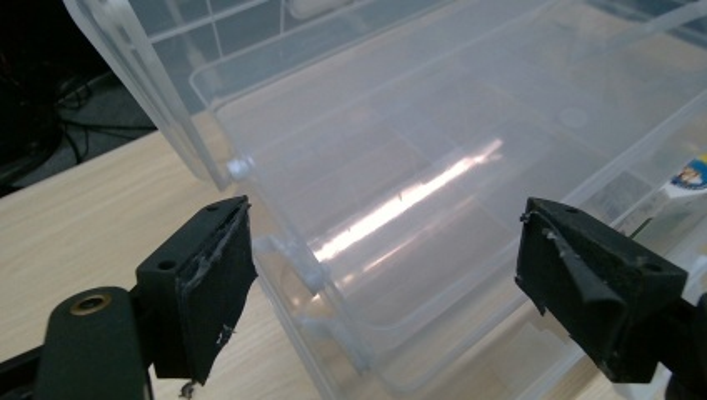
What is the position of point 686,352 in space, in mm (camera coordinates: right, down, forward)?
(56, 26, 60)

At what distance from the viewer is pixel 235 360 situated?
26.6 centimetres

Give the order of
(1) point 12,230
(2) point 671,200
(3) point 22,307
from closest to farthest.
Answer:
(2) point 671,200, (3) point 22,307, (1) point 12,230

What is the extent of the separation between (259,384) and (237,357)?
0.027m

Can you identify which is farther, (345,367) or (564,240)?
(345,367)

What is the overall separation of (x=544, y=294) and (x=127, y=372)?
0.089 m

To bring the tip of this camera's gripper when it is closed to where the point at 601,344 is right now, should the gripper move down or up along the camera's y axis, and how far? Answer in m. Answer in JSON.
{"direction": "down", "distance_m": 0.021}

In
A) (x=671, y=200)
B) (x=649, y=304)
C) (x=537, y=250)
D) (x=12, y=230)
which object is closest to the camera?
(x=649, y=304)

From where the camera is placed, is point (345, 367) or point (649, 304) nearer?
point (649, 304)

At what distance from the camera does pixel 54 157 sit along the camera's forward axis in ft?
4.867

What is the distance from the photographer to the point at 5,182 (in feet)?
4.650

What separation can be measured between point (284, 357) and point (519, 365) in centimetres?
16.6

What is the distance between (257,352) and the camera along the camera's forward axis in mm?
269

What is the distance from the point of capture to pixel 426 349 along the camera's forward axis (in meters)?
0.258

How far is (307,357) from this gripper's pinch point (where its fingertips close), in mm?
190

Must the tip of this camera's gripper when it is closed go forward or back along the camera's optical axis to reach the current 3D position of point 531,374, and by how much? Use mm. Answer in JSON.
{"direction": "forward", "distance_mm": 131}

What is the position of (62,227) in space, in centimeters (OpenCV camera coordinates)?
(-29.3, 2.7, 36.1)

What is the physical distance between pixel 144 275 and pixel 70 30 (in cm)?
212.6

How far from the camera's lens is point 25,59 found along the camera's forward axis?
1567 millimetres

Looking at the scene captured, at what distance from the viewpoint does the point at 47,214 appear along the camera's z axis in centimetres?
37.3

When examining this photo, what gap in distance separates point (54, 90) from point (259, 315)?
75.86 inches

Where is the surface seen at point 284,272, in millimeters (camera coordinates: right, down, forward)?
(-59, 61, 307)

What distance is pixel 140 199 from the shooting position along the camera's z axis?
37.4cm

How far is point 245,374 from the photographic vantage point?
26.0 cm

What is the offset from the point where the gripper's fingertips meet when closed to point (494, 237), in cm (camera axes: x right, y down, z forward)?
(10.6, 2.3, 18.4)

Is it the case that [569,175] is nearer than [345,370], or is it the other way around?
[345,370]

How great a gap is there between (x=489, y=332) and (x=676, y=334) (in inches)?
8.55
